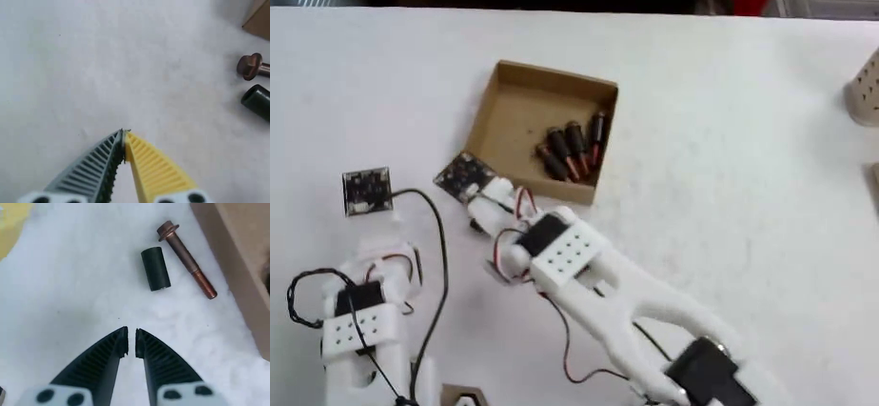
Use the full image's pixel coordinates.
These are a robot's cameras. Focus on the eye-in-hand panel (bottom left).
Input: Give me a length estimate for the short black cylindrical sleeve at pixel x=155, y=269. (in metres)
Output: 0.035 m end to end.
Input: For this image, determine the depth of the white table at pixel x=63, y=287. (in metres)
Output: I'd say 0.170 m.
Input: Please determine how far apart the white table at pixel x=63, y=287 and the short black cylindrical sleeve at pixel x=155, y=269 are. (in metres)
Output: Just about 0.083 m.
Input: Estimate how far from the lens the loose copper-coloured metal bolt at pixel x=189, y=262 is. (in metres)
Output: 0.167 m or so.
